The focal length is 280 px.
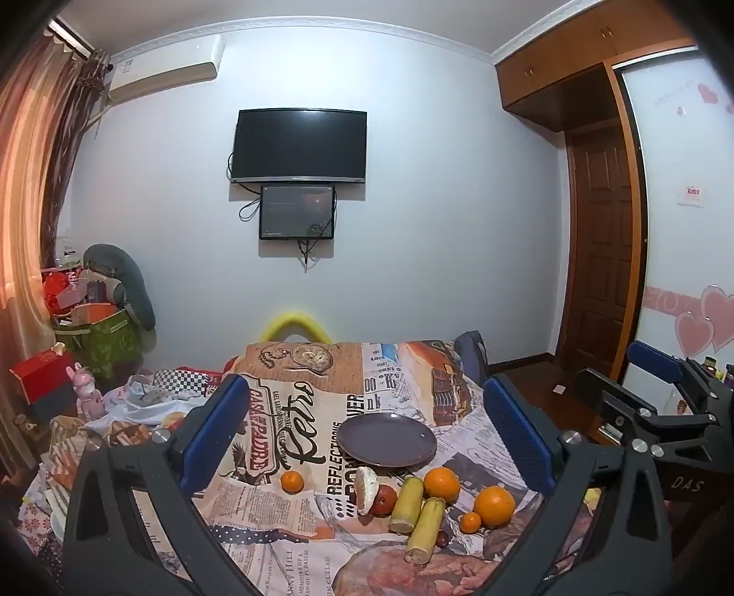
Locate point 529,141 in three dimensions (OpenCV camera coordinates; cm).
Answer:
(126.8, -120.8, 171.4)

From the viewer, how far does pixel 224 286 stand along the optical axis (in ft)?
4.68

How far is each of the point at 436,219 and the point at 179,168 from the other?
1.58 meters

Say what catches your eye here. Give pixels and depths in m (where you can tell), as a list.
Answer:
- grey-purple plate [387,439]: 0.509 m
- printed tablecloth [293,412]: 0.556 m
- pink toy [86,394]
- television [300,146]: 1.323 m
- wooden door [600,256]: 1.562 m
- small dark fruit [442,538]

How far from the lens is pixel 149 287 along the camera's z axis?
1299mm

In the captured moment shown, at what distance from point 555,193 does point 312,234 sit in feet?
6.46

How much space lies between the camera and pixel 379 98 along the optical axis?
1.42m

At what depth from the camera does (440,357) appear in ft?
2.77

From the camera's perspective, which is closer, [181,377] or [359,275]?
[181,377]

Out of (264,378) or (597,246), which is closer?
(264,378)

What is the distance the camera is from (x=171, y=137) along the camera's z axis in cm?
117.6

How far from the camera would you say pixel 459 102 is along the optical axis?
1.53 metres

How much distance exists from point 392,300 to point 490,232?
32.46 inches

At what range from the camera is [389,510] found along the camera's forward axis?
0.32m

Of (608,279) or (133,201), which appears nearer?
(133,201)

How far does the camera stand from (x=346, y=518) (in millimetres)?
310

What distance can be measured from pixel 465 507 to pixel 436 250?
4.941 ft

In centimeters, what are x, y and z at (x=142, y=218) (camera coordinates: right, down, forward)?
(-132.6, -45.0, 122.1)
